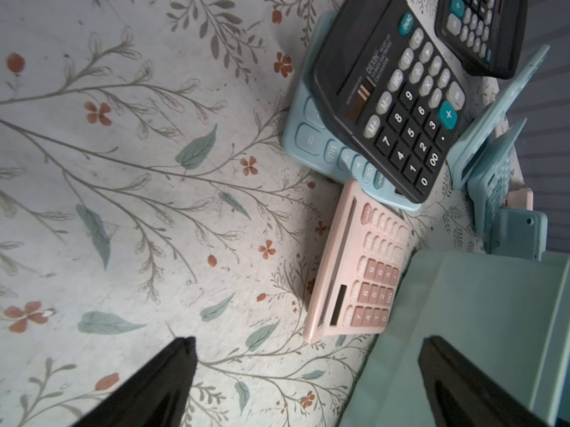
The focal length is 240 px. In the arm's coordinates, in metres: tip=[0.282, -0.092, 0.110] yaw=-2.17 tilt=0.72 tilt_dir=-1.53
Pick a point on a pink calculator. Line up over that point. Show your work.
Pink calculator: pixel (362, 265)
Spot straight below the gripper: (227, 279)
Error right in the picture ≈ 0.113 m
Error up in the picture ≈ -0.002 m
Picture right, in the arm's axes = (cos(yaw), sin(yaw)) = (cos(-2.17), sin(-2.17)) = (-0.564, -0.826)
Picture up, in the arm's axes = (-sin(yaw), cos(yaw)) = (0.826, -0.564)
Move = error right × picture right + error up × picture up = 0.113 × (-0.564, -0.826) + (-0.002) × (0.826, -0.564) = (-0.065, -0.092) m
New position = tip + move = (0.282, -0.092) + (-0.065, -0.092) = (0.217, -0.184) m
Distance to move = √((-0.065)² + (-0.092)²) = 0.113 m
Lined up before moving (within 0.02 m)? 0.113 ≥ 0.02, so no
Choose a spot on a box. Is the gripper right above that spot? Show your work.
Box: pixel (481, 315)
Spot straight below the gripper: (227, 279)
Error right in the picture ≈ 0.189 m
Error up in the picture ≈ -0.041 m
Picture right, in the arm's axes = (cos(yaw), sin(yaw)) = (cos(-2.17), sin(-2.17)) = (-0.564, -0.826)
Picture up, in the arm's axes = (-sin(yaw), cos(yaw)) = (0.826, -0.564)
Move = error right × picture right + error up × picture up = 0.189 × (-0.564, -0.826) + (-0.041) × (0.826, -0.564) = (-0.140, -0.133) m
New position = tip + move = (0.282, -0.092) + (-0.140, -0.133) = (0.142, -0.225) m
Distance to move = √((-0.140)² + (-0.133)²) = 0.193 m
Lined up (within 0.02 m)? 0.193 ≥ 0.02, so no
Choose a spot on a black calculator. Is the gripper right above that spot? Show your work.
Black calculator: pixel (389, 96)
Spot straight below the gripper: (227, 279)
Error right in the picture ≈ 0.108 m
Error up in the picture ≈ 0.127 m
Picture right, in the arm's axes = (cos(yaw), sin(yaw)) = (cos(-2.17), sin(-2.17)) = (-0.564, -0.826)
Picture up, in the arm's axes = (-sin(yaw), cos(yaw)) = (0.826, -0.564)
Move = error right × picture right + error up × picture up = 0.108 × (-0.564, -0.826) + 0.127 × (0.826, -0.564) = (0.044, -0.161) m
New position = tip + move = (0.282, -0.092) + (0.044, -0.161) = (0.326, -0.253) m
Distance to move = √(0.044² + (-0.161)²) = 0.167 m
Lined up (within 0.02 m)? 0.167 ≥ 0.02, so no
